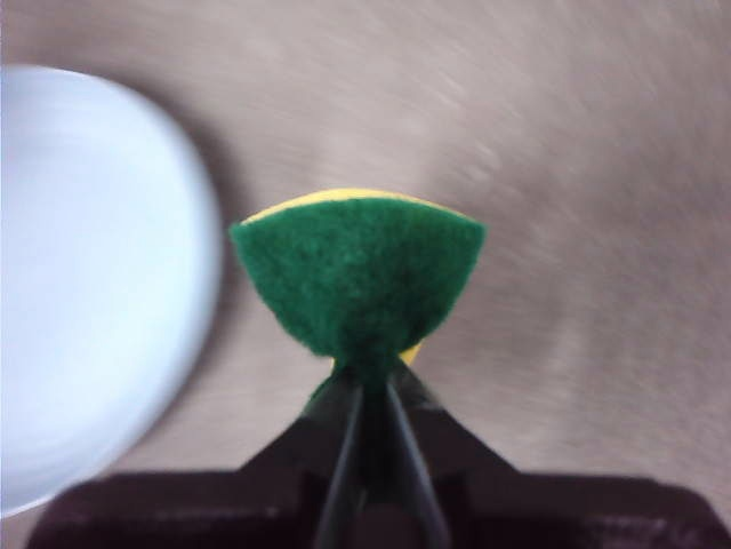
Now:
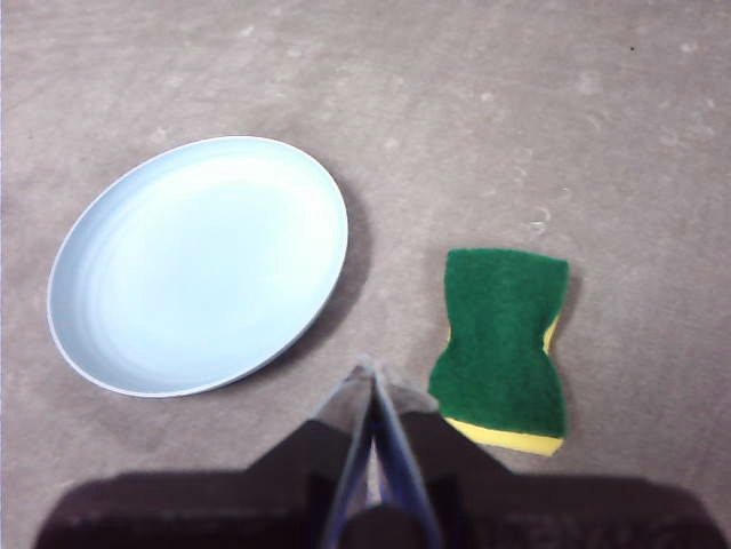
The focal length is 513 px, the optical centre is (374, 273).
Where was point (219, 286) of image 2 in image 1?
[40, 318]
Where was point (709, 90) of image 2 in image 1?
out of view
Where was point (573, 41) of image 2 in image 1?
out of view
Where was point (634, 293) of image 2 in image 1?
[599, 268]
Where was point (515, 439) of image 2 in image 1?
hidden
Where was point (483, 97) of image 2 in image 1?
out of view
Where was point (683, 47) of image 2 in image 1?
out of view
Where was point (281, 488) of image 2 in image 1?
on the gripper
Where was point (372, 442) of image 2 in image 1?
on the gripper
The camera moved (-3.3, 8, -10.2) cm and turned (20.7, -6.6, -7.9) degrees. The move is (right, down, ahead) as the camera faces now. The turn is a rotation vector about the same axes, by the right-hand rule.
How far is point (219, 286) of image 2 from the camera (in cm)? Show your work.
Match in image 1: (40, 318)
Lens distortion: small
With the camera's turn undone = (40, 318) rotated by (-20.7, 6.6, 7.9) degrees = (80, 463)
Disparity in y = 463 − 286 = 177 px
Pixels from centre = 463 − 273 = 190 px
Depth = (focal length × move down − pixels from centre × move ahead) ÷ disparity = (513 × 8 − 190 × (-10.2)) ÷ 177 = (4104 − (-1938)) ÷ 177 = 6042 ÷ 177 = 34.1 cm
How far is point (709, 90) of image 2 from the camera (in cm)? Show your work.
Match in image 1: out of view, so can't triangulate
Depth by eye ≈ 37.6 cm
